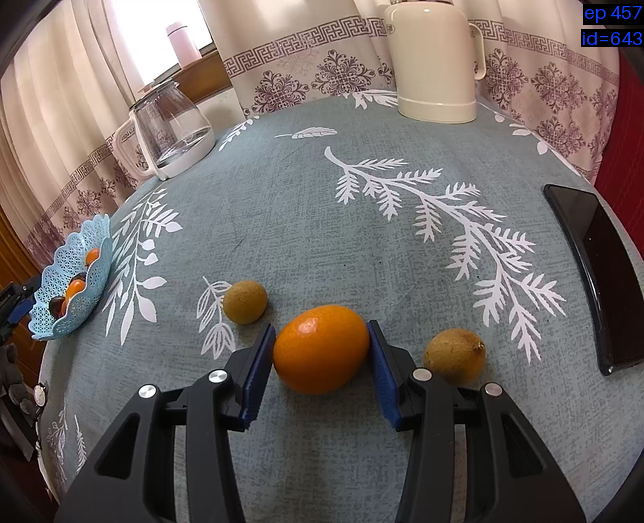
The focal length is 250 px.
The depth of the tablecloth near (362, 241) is 6 inches.
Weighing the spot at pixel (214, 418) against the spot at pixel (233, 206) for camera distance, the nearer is the spot at pixel (214, 418).
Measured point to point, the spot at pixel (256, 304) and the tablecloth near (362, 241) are 3 inches apart.
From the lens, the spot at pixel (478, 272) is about 5 inches away.
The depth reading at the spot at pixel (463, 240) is 6 inches.
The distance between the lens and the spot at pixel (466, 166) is 7 inches.
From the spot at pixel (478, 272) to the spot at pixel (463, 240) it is 1 inch.
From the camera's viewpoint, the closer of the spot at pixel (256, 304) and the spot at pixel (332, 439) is the spot at pixel (332, 439).
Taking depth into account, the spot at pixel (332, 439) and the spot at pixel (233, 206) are 9 inches apart.
